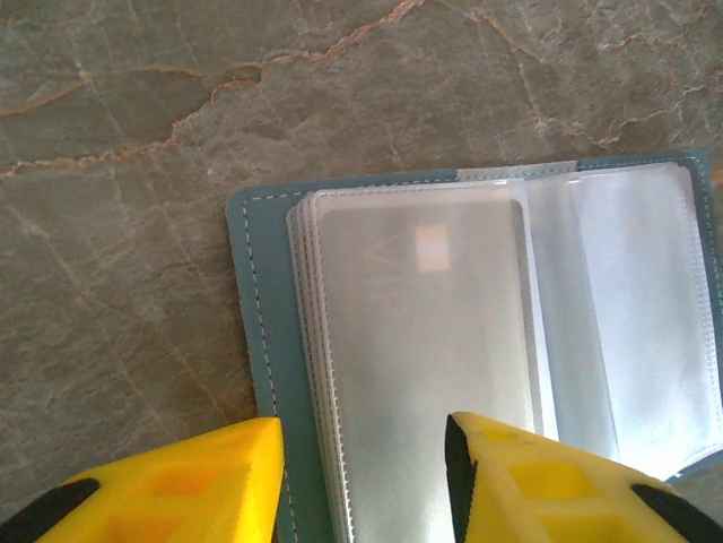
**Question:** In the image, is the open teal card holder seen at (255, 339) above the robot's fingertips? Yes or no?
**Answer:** Yes.

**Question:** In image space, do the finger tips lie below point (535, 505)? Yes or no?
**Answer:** No.

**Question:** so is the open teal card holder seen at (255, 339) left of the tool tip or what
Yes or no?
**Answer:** Yes.

